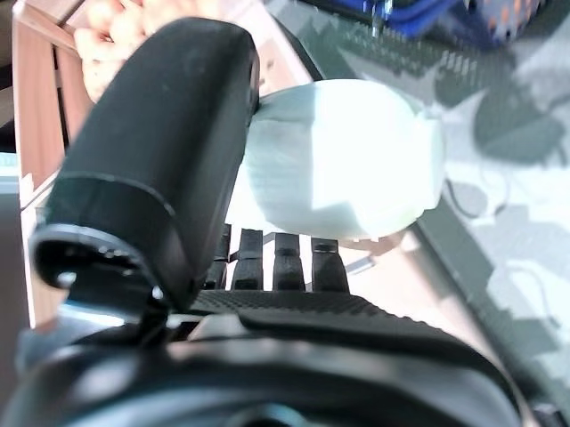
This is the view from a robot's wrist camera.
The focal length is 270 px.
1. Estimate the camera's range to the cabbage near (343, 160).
Roughly 9.3 cm.
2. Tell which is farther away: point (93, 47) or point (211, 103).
Point (93, 47).
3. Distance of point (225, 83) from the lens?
Roughly 6.8 cm.
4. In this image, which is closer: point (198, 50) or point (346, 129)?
Point (198, 50).
